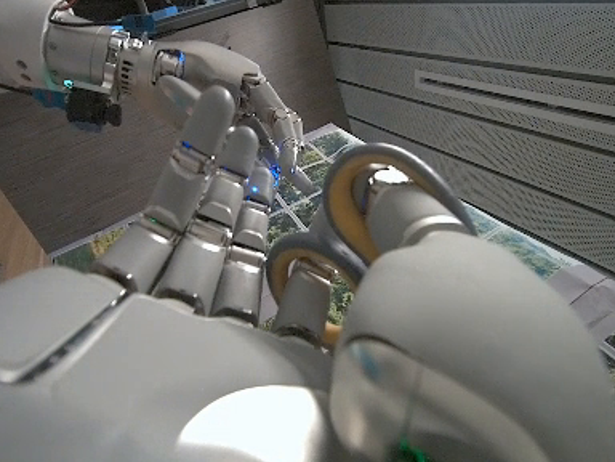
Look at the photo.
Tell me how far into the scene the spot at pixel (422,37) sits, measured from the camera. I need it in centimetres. 160.6 centimetres
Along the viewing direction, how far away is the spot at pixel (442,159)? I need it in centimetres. 177.2 centimetres
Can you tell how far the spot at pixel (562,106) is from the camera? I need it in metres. 1.239 metres
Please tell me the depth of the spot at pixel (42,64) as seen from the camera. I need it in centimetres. 28.6 centimetres
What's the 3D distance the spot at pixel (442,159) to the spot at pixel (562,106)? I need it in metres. 0.571 metres
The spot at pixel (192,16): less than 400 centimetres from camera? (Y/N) Y
